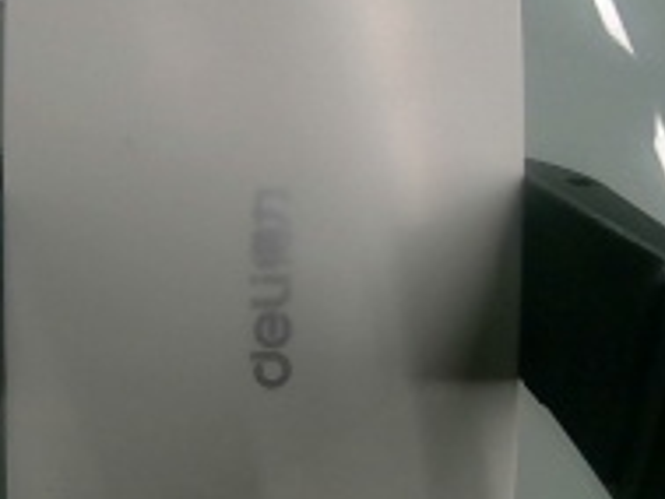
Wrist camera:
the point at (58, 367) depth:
8 cm
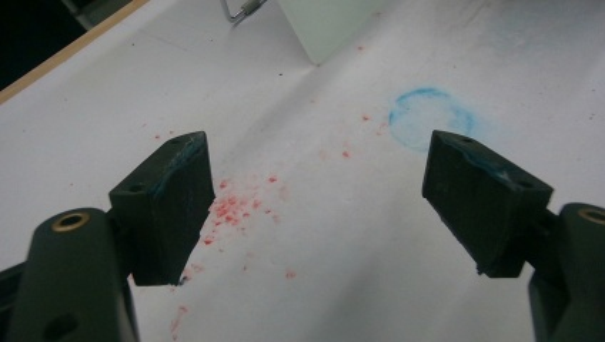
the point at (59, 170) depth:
24 cm
